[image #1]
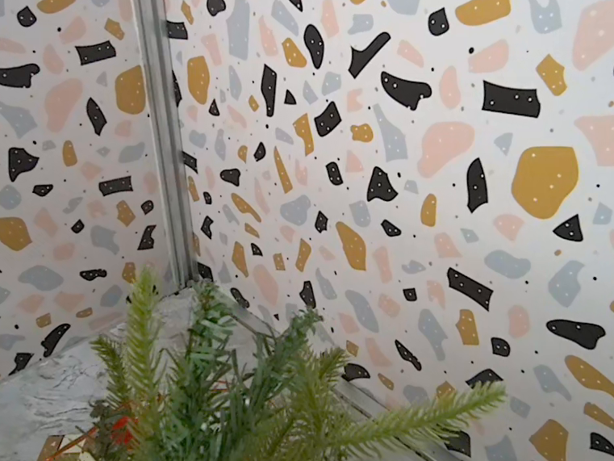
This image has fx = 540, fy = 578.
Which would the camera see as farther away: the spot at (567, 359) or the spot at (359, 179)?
The spot at (359, 179).
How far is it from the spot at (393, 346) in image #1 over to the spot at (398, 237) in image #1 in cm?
14.0cm.
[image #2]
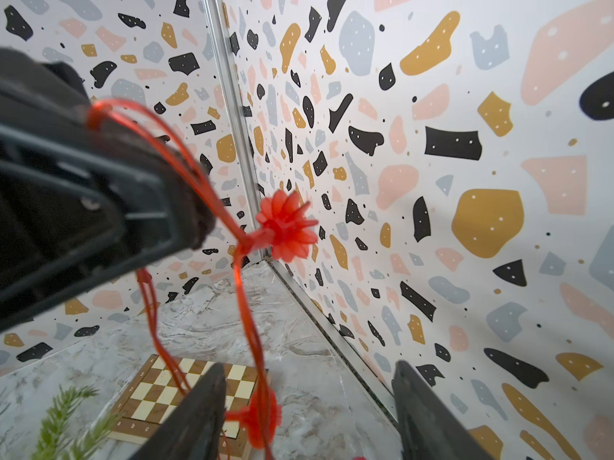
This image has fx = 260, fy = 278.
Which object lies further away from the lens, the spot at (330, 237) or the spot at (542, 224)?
The spot at (330, 237).
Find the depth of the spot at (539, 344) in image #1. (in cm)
52.1cm.
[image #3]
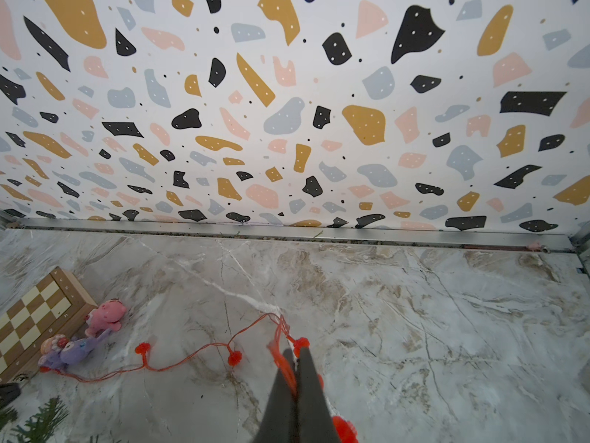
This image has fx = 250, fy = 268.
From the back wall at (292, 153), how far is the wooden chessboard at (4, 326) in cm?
54.1cm.
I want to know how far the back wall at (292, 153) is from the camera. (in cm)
35.2cm.
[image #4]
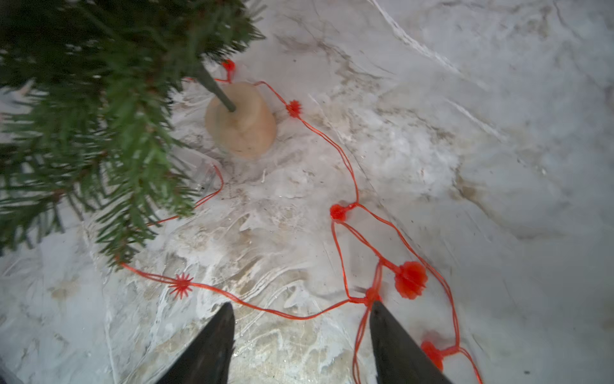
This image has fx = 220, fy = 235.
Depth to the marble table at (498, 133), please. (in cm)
21.4cm.
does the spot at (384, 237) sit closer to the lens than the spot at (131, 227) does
No.
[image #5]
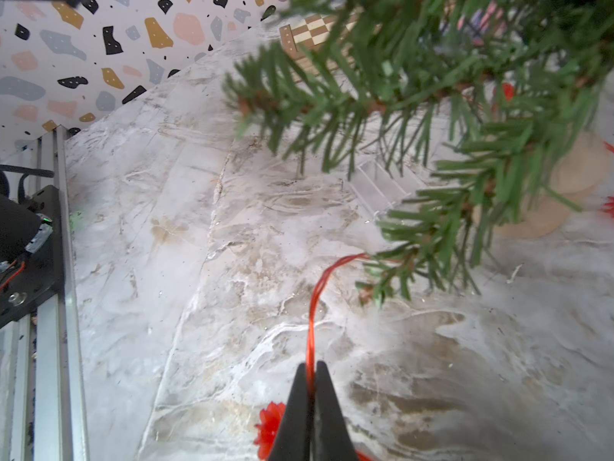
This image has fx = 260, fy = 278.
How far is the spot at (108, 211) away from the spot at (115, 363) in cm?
19.4cm.
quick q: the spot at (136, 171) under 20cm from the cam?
No.
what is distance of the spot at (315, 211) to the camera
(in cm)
24.8cm.
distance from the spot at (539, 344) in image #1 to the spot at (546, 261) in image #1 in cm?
8.3cm.
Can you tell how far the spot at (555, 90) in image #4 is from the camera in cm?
21.2cm.
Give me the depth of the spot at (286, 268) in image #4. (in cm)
22.8cm.
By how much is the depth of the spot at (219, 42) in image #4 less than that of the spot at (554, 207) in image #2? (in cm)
5.2cm.
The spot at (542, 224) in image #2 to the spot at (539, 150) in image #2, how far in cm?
5.1cm.
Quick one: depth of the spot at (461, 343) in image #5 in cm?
16.4cm.
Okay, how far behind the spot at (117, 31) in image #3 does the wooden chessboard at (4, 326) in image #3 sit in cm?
15.3cm.
